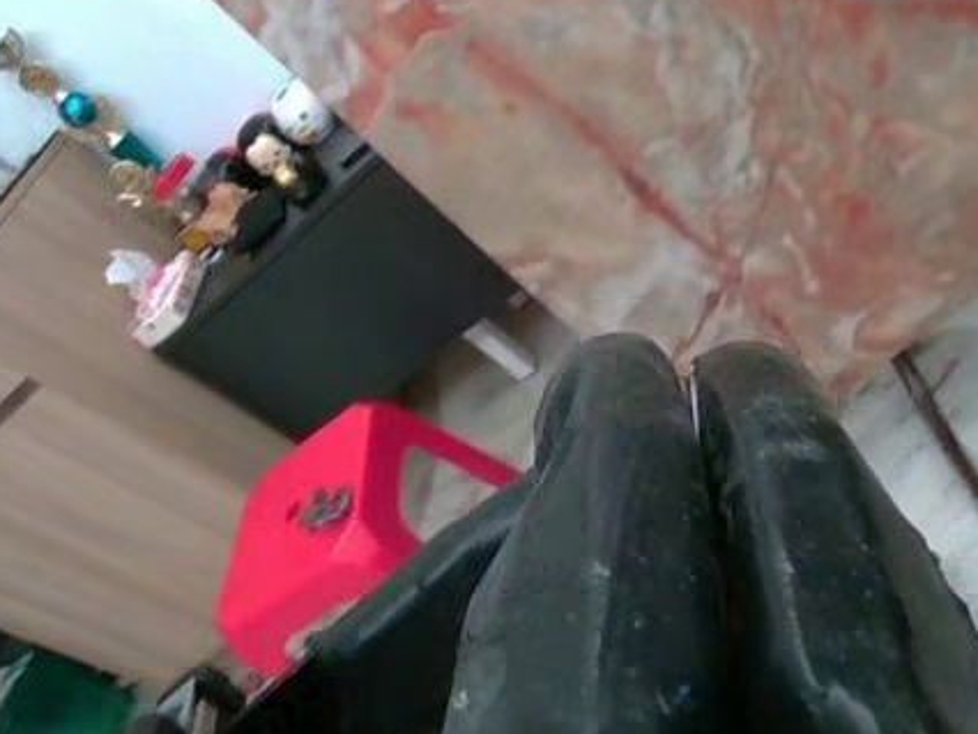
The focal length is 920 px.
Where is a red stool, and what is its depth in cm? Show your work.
Pixel: (323, 525)
Edges: (216, 620), (440, 432)
Size in the image = sqrt((440 - 216)**2 + (620 - 432)**2) = 292 px
Physical size ~ 35.1 cm
Depth = focal length * physical size / size in the image = 920 * 35.1 / 292 = 110.6 cm
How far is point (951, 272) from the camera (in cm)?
88.4
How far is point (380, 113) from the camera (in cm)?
76.4
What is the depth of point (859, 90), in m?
0.79
